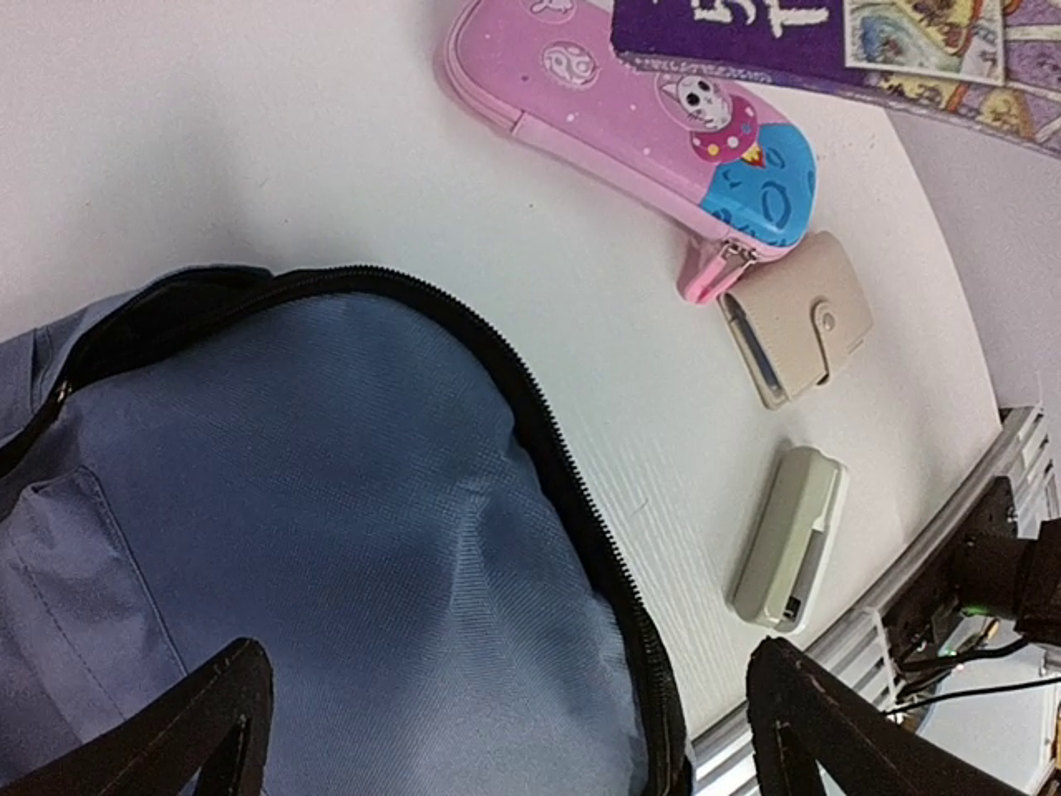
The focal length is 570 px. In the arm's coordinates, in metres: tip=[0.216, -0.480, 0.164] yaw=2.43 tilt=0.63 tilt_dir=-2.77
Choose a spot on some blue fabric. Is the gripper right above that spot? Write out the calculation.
Blue fabric: at (334, 546)
Where the gripper would land: (460, 609)
Error right in the picture ≈ -0.032 m
Error up in the picture ≈ 0.014 m
Picture right, in the arm's axes = (cos(yaw), sin(yaw)) = (cos(2.43), sin(2.43)) = (-0.757, 0.653)
Picture up, in the arm's axes = (-sin(yaw), cos(yaw)) = (-0.653, -0.757)
Move = error right × picture right + error up × picture up = -0.032 × (-0.757, 0.653) + 0.014 × (-0.653, -0.757) = (0.015, -0.031) m
New position = tip + move = (0.216, -0.480) + (0.015, -0.031) = (0.231, -0.511) m
Length of the move = √(0.015² + (-0.031)²) = 0.034 m
Lined up (within 0.02 m)? 0.034 ≥ 0.02, so no
